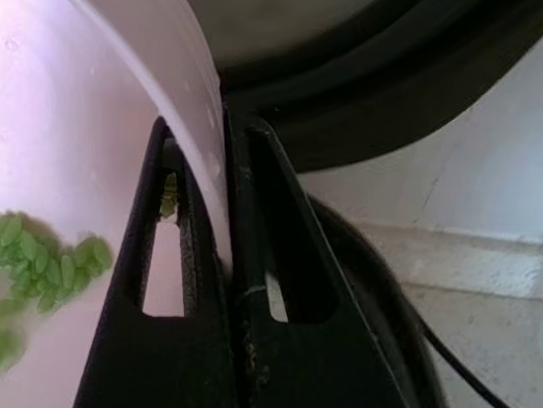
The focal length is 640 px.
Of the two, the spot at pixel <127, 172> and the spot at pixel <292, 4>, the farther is the spot at pixel <292, 4>.
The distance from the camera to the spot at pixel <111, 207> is 184 millimetres.
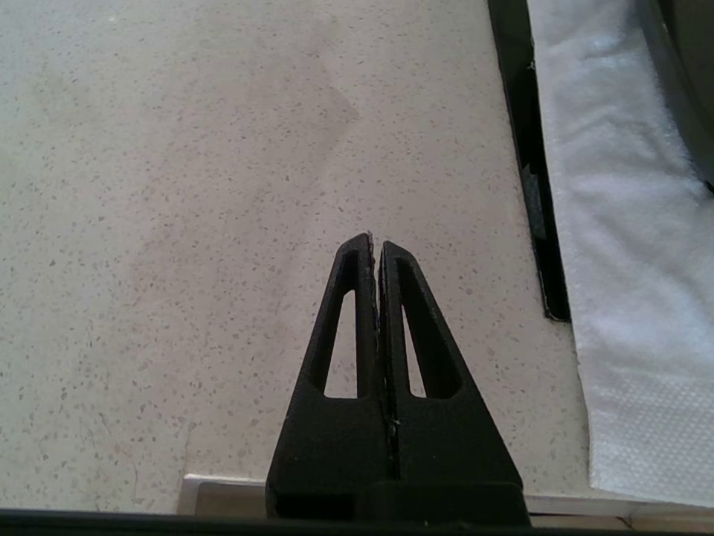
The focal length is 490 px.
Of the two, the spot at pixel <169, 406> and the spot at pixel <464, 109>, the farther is the spot at pixel <464, 109>.
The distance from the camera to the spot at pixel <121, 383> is 235 millimetres.
